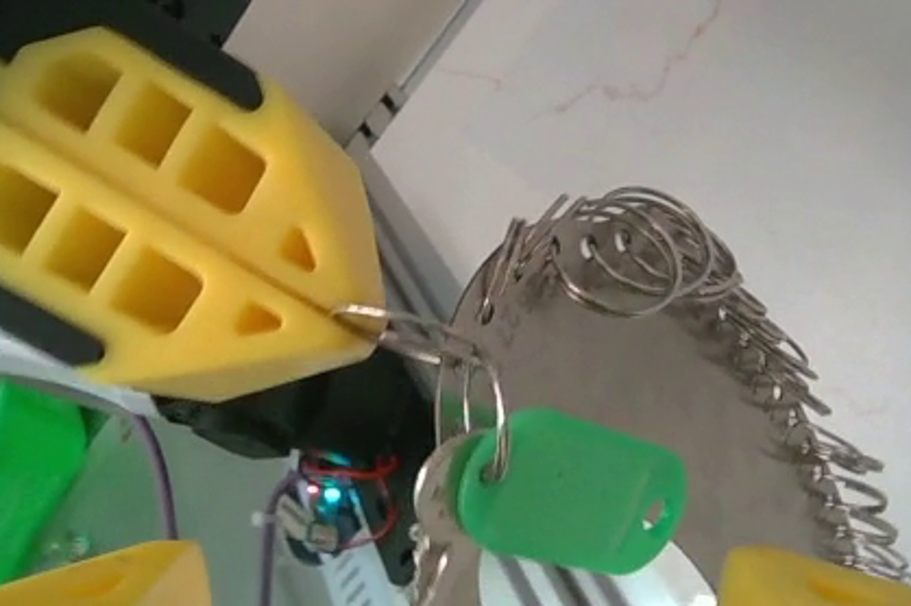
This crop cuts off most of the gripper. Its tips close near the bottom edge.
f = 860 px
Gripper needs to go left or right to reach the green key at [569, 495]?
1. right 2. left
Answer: 1. right
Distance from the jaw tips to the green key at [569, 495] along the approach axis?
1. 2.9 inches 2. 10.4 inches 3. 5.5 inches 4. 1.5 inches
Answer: 4. 1.5 inches
